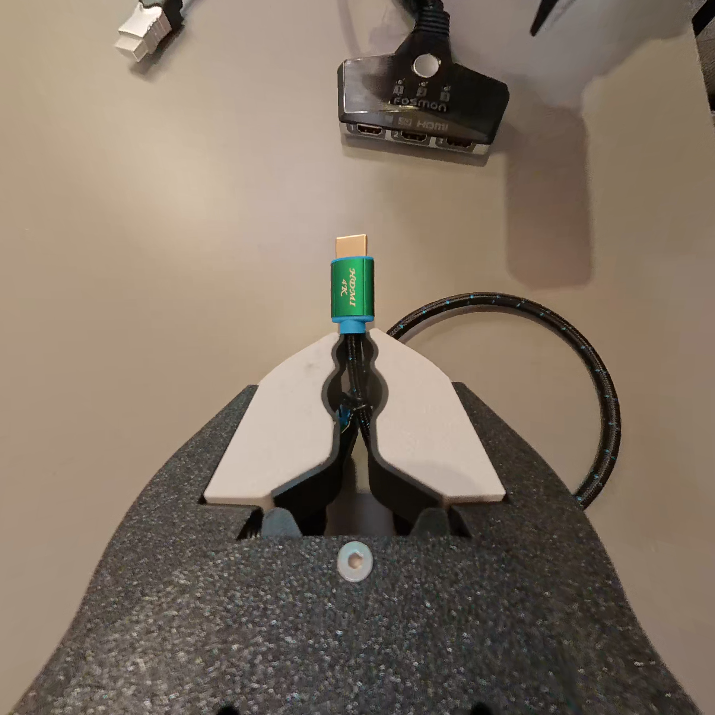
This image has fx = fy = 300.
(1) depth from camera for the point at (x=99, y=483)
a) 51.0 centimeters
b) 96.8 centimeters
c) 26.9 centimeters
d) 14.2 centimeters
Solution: d
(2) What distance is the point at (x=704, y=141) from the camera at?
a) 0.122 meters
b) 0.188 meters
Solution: b
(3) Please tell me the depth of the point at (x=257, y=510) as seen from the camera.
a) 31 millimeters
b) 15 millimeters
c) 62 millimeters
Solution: c
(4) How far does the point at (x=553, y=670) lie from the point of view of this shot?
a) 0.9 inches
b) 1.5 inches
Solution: b
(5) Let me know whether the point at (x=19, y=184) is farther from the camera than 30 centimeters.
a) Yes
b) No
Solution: b
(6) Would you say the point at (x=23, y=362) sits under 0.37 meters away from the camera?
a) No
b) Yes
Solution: b
